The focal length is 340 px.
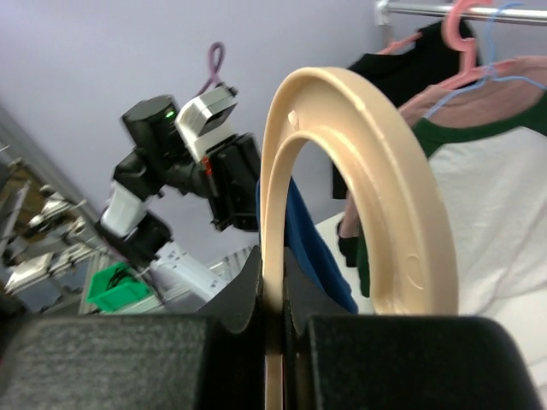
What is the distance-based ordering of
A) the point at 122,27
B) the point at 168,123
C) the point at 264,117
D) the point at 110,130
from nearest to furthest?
the point at 168,123 < the point at 122,27 < the point at 110,130 < the point at 264,117

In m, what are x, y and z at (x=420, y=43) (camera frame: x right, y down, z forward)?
(0.304, -0.348, 0.700)

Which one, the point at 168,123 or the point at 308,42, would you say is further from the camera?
the point at 308,42

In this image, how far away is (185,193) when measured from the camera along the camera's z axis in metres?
0.430

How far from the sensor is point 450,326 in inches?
1.31

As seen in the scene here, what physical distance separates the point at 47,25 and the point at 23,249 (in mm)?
563

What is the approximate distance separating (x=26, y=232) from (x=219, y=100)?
82.0 centimetres

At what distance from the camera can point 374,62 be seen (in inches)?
27.39

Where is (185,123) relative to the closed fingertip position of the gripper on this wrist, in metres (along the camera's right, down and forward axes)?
(-0.090, -0.105, 0.187)

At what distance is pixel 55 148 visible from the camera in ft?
2.383

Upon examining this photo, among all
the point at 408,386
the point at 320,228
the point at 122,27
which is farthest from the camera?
the point at 320,228

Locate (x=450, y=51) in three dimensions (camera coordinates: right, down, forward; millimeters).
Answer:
(364, -329, 693)

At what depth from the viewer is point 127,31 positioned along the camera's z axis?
0.649 meters

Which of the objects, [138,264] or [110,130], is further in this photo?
[110,130]

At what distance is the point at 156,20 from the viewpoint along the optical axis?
652mm

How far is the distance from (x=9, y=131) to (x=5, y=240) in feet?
0.869

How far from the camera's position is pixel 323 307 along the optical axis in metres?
0.082

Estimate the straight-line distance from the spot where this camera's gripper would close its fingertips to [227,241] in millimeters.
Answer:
871

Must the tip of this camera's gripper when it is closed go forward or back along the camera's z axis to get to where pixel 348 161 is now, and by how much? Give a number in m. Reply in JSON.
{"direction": "back", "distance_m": 0.063}

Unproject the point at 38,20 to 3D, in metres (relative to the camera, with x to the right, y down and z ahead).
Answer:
(-0.431, -0.340, 0.599)

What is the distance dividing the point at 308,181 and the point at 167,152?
604 millimetres

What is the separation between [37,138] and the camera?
0.705 meters

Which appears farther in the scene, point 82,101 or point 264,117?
point 264,117

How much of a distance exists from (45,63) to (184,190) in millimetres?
469

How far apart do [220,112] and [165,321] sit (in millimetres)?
312

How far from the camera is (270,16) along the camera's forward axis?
704 mm

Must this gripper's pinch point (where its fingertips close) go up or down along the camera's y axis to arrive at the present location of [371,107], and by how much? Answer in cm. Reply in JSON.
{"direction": "up", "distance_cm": 4.2}
